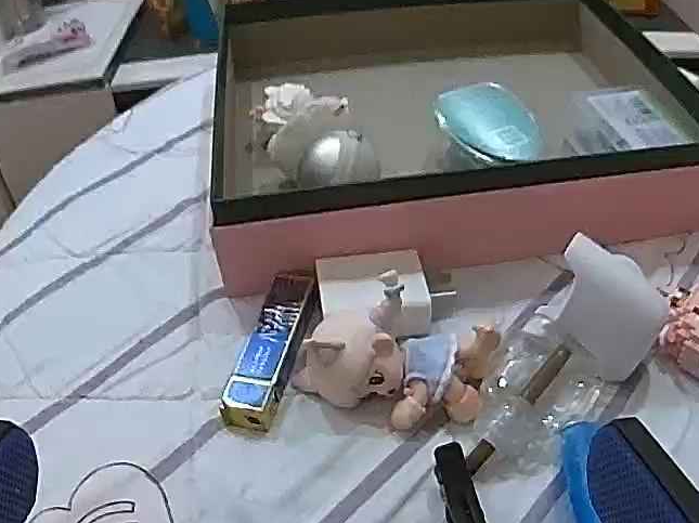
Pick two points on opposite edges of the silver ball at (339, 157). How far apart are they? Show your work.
Actual span ≈ 3.9 cm
Opposite edges: (299, 163), (374, 152)
Apparent span = √((374 − 299)² + (163 − 152)²) = 76 px
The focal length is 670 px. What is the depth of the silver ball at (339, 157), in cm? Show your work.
Distance = focal length × actual span ÷ apparent span = 670 × 3.9 ÷ 76 = 34.4 cm
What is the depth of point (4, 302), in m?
0.337
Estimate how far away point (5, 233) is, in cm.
38.7
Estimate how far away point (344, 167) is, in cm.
33.0
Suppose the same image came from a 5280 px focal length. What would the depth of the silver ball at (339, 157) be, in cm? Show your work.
Distance = focal length × actual span ÷ apparent span = 5280 × 3.9 ÷ 76 = 270.9 cm
